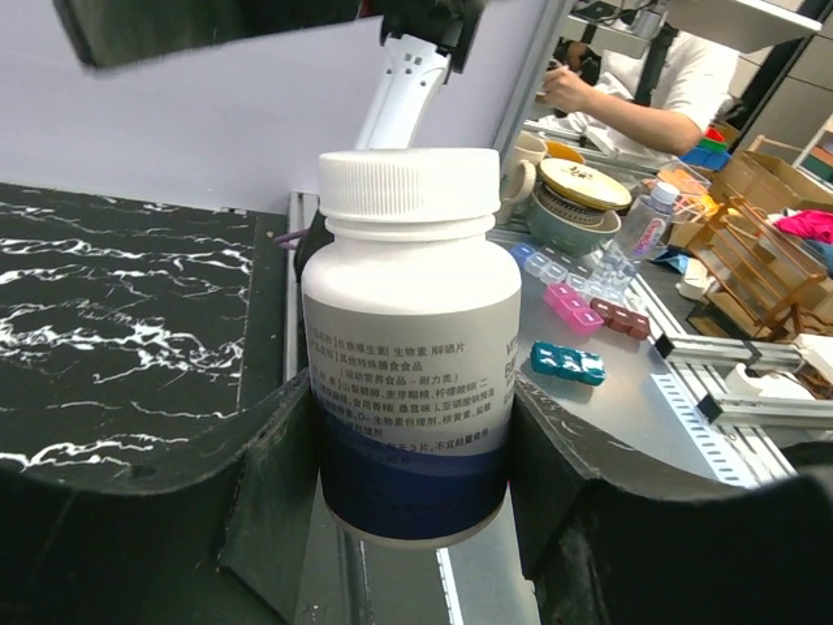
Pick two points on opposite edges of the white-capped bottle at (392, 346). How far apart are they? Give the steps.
Real span: about 4.7 cm
Edges: (307, 345), (517, 349)
Span in the image = sqrt((517 - 307)^2 + (349 - 345)^2) = 210 px
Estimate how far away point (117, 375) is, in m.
0.45
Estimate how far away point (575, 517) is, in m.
0.08
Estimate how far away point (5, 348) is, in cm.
44.2
